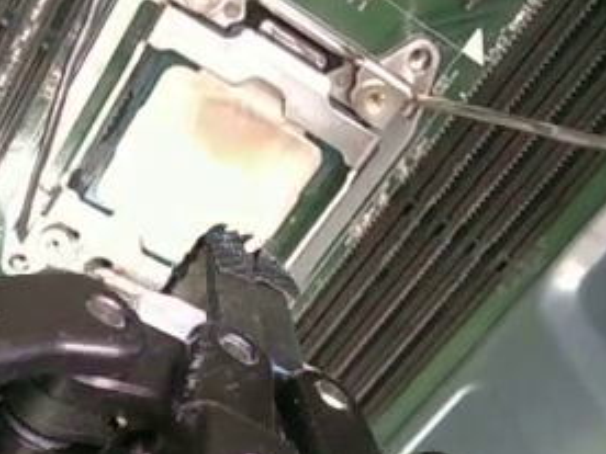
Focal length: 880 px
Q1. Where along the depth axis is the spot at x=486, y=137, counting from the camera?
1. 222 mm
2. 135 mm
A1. 1

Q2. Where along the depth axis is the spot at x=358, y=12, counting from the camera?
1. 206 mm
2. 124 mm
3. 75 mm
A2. 1

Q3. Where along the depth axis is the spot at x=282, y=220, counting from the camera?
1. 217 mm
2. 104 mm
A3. 1

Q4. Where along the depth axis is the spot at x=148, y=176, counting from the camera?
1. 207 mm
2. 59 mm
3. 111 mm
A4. 1

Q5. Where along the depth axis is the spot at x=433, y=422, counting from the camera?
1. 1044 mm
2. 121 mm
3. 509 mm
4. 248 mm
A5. 4

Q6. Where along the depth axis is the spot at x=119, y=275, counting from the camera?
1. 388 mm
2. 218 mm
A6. 2

